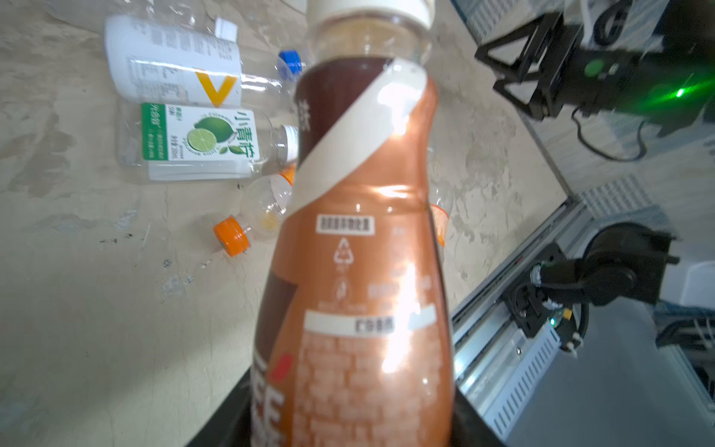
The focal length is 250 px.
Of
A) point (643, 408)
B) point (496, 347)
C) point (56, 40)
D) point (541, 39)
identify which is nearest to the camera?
point (56, 40)

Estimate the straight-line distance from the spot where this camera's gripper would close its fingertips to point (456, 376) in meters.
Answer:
0.28

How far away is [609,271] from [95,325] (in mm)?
527

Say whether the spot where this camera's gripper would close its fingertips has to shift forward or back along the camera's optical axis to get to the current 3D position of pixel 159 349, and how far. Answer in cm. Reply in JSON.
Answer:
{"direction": "forward", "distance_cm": 10.4}

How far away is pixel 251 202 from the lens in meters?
0.26

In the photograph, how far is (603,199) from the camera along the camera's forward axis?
55.6cm

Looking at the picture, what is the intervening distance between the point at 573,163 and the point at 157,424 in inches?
31.65

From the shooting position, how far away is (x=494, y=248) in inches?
15.49

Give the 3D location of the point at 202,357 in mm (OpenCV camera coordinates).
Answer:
(-120, 110, 209)

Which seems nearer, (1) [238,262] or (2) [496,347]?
(1) [238,262]

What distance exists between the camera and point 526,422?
0.32 metres

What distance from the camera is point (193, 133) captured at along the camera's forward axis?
0.716 ft

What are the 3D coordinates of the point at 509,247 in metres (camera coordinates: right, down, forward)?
(0.266, 0.047, 0.407)

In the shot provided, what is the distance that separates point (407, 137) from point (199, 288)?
22.9 cm

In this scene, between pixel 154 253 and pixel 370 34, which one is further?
pixel 154 253

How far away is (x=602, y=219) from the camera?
55.5cm

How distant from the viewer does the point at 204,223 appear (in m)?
0.24

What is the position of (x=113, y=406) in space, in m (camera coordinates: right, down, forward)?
(-0.168, 0.129, 0.181)

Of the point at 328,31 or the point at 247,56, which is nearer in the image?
the point at 328,31

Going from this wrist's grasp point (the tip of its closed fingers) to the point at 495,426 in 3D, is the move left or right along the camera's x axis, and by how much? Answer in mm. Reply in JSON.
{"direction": "right", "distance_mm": 178}

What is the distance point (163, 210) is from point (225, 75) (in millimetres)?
129

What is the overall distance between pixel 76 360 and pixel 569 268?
0.54 m

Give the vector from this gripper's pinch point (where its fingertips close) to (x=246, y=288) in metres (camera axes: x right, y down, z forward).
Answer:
(-0.094, 0.013, 0.141)

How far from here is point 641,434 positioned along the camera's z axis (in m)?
0.40

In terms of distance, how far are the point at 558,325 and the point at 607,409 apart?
13.5 centimetres

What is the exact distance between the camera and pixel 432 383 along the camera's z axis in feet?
0.19

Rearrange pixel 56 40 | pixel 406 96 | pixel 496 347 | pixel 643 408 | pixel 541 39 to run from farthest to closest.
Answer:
pixel 643 408
pixel 496 347
pixel 541 39
pixel 56 40
pixel 406 96
